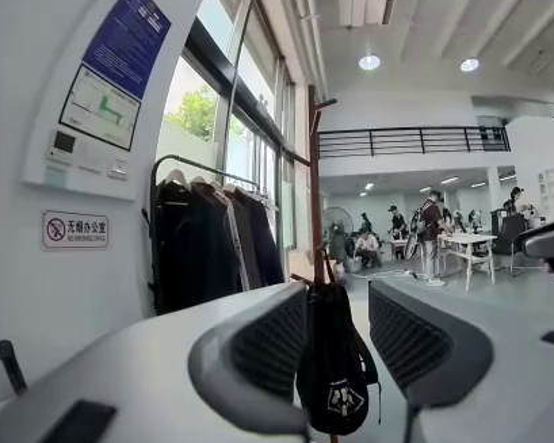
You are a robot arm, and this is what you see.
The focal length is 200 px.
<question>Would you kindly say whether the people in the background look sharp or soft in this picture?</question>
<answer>The people in the background look rather soft, with little fine detail visible.</answer>
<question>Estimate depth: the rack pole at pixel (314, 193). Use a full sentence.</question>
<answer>Looking through the camera, the rack pole at pixel (314, 193) is about 0.63 m away.</answer>
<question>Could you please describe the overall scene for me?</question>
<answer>This is a wide, distorted view of a bright, high-ceilinged indoor space, with the dark gripper fingers in the foreground. Dark clothes hang on a rack by tall windows on the left, and a black bag hangs from a brown stand near the middle. In the background, several people are gathered around white tables beneath a balcony with a black railing.</answer>
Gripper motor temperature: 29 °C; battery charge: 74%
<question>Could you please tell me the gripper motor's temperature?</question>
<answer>The gripper motor's temperature is 29 °C.</answer>
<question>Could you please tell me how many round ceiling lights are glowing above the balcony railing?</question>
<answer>There are two round ceiling lights glowing above the railing.</answer>
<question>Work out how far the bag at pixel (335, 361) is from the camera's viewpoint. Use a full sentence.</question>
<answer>The bag at pixel (335, 361) lies at roughly 0.52 m from the camera.</answer>
